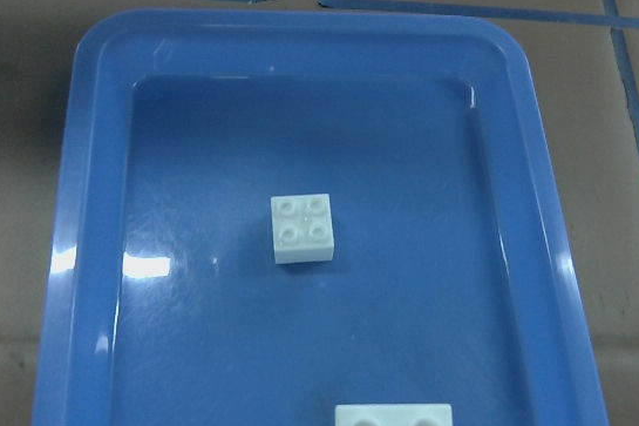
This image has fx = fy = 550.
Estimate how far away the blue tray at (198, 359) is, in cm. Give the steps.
Physical size ≈ 26.1 cm
Opposite edges: (48, 288), (571, 262)
Size in pixels = sqrt((571 - 48)^2 + (288 - 262)^2) = 524 px
Depth = focal length * physical size / size in pixels = 550 * 26.1 / 524 = 27.4 cm
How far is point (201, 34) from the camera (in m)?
0.320
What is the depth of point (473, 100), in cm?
35.5
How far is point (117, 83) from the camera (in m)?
0.324
